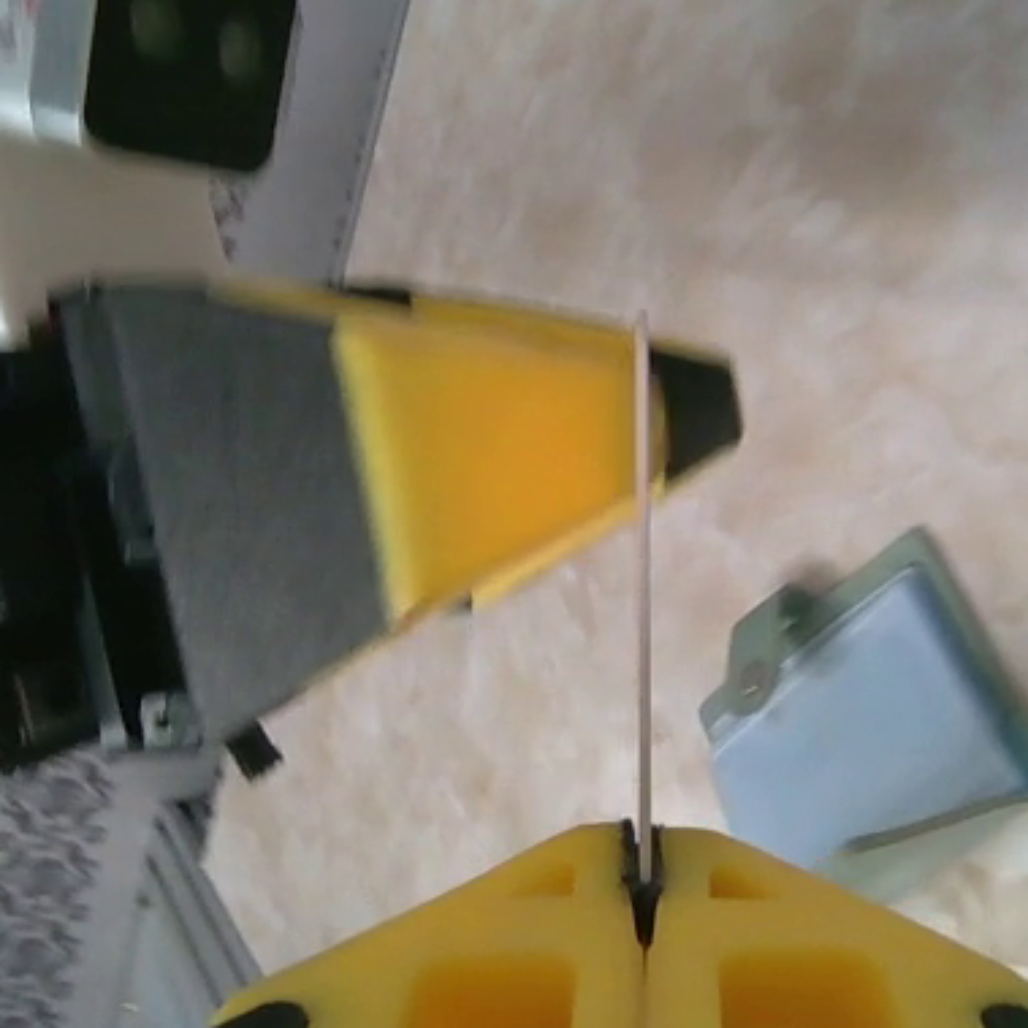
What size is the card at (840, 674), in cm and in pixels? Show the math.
Actual size ≈ 7.8 cm
Endpoints: (801, 587), (913, 837)
Apparent size = √((913 − 801)² + (837 − 587)²) = 274 px
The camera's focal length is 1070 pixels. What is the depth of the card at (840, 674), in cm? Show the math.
Depth = focal length × actual size / apparent size = 1070 × 7.8 / 274 = 30.5 cm
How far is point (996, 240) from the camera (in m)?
0.30
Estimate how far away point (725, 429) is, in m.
0.17
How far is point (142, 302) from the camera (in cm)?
12.9
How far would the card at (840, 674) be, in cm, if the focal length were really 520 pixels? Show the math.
Depth = focal length × actual size / apparent size = 520 × 7.8 / 274 = 14.8 cm
